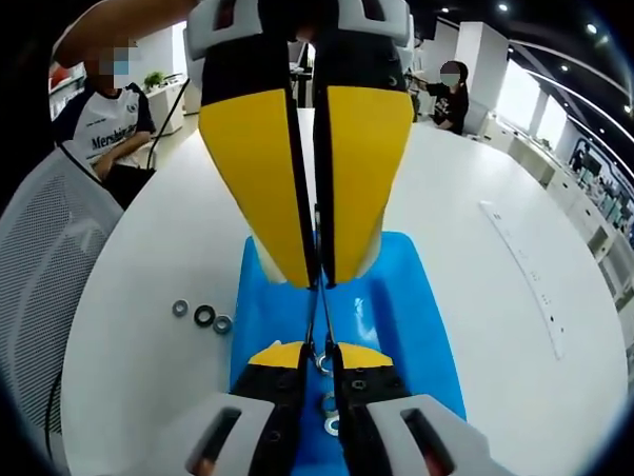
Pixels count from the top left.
1. whether pixel <283, 397> is farther from the viewer than pixel <248, 253>
Return a boolean.
false
2. Tell me how far into the scene the blue container near <405, 292> sits, measured from the camera. (in centimeters)
15.3 cm
3. How far does pixel <251, 199> lie from the point of view of this shot in centimeters?
4.7 cm
